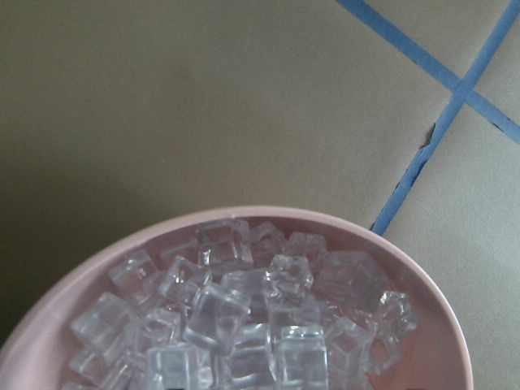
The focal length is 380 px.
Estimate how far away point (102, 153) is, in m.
0.215
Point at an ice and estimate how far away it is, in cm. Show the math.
Pixel: (221, 309)
Edge pixels: (205, 348), (228, 289)
Apparent size = √((228 − 205)² + (348 − 289)²) = 63 px
True size ≈ 2.9 cm
Distance from the camera = focal length × true size ÷ apparent size = 380 × 2.9 ÷ 63 = 17.5 cm
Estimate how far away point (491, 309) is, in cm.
28.6
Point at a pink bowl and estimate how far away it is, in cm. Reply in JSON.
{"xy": [36, 353], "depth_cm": 15.8}
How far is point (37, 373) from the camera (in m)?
0.165
